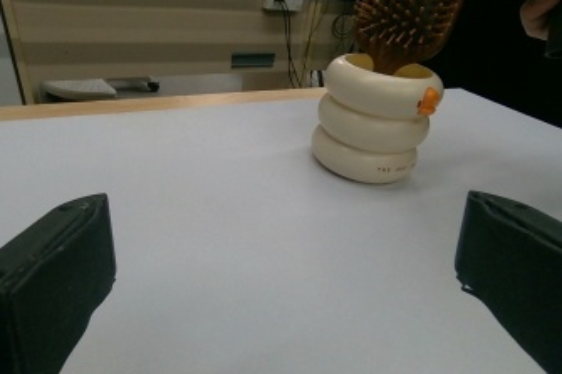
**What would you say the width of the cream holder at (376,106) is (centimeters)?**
Roughly 9.4 cm.

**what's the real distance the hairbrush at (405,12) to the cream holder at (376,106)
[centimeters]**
Roughly 8.4 cm in a straight line.

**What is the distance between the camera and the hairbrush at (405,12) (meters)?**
Roughly 0.300 m.

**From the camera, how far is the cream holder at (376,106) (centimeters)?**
The camera is 29.3 cm from the cream holder at (376,106).

